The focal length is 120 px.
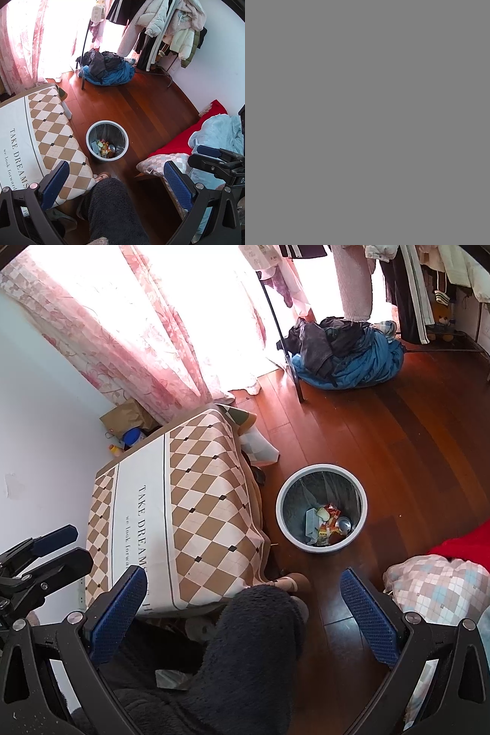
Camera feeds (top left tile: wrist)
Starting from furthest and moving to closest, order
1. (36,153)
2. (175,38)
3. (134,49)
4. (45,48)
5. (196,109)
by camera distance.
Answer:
(196,109)
(134,49)
(175,38)
(45,48)
(36,153)

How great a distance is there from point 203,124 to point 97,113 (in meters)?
0.880

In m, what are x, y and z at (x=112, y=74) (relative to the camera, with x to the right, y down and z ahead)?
(-0.100, -0.500, 1.139)

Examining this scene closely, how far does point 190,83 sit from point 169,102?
55.2 centimetres

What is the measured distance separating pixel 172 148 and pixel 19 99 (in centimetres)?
93.6

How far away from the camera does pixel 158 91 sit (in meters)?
1.567

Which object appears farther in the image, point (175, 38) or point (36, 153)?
point (175, 38)

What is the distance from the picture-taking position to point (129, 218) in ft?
0.897

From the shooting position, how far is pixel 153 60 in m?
1.156

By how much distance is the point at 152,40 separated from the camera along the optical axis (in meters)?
0.928

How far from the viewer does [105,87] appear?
1.265 m

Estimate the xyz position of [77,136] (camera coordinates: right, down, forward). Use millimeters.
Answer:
(-362, 114, 876)

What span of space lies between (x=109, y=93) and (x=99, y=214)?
1.135m

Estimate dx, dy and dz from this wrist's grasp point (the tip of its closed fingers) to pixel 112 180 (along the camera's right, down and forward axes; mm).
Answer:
(-27, 164, 244)

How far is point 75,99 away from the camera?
1050 millimetres

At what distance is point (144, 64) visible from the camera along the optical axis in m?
1.154

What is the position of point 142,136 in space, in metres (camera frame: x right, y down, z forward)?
(0.193, 0.129, 1.085)

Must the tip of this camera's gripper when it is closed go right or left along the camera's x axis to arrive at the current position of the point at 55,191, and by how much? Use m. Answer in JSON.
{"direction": "left", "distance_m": 0.047}

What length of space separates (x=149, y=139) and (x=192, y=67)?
1357 mm

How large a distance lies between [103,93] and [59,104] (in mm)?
773

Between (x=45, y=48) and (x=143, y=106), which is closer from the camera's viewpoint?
(x=45, y=48)

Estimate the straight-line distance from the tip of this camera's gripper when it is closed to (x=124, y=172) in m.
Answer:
0.806

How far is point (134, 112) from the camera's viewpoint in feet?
3.927

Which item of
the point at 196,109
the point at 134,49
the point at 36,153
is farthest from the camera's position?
the point at 196,109

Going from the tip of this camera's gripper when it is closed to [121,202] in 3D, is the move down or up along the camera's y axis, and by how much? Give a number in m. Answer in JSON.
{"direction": "down", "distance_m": 0.216}

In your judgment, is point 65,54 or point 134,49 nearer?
point 65,54

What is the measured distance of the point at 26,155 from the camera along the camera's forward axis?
316mm
